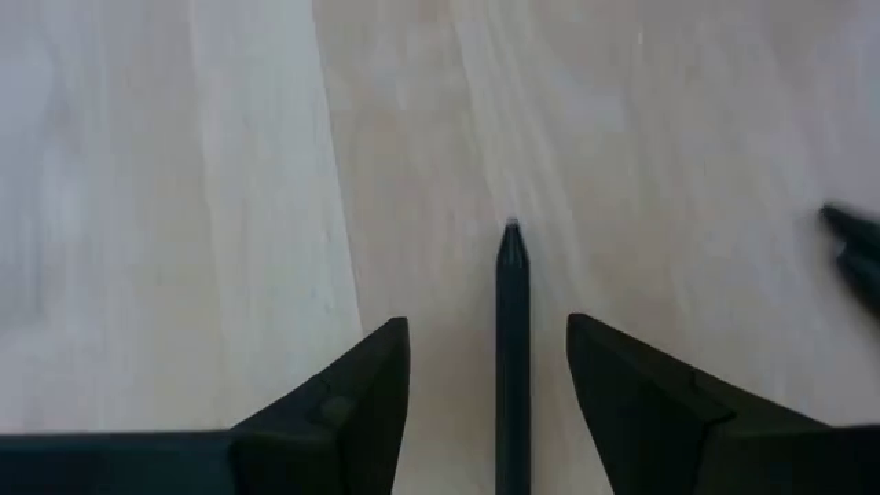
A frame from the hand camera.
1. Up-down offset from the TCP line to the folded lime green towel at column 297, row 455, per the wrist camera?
This image doesn't seem to have a folded lime green towel in it.
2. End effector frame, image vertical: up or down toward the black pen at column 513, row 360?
Down, toward the black pen at column 513, row 360.
